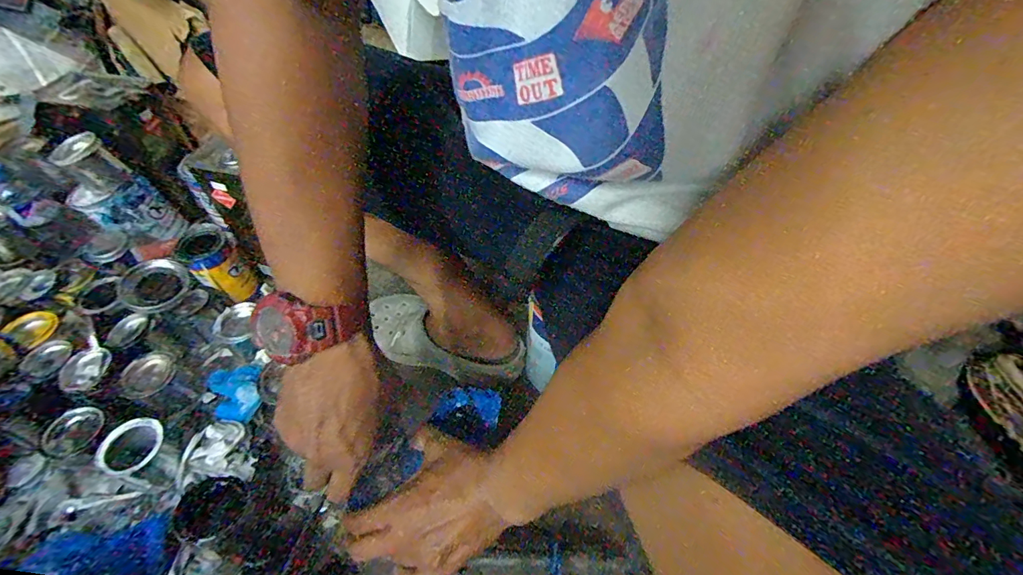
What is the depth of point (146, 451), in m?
0.54
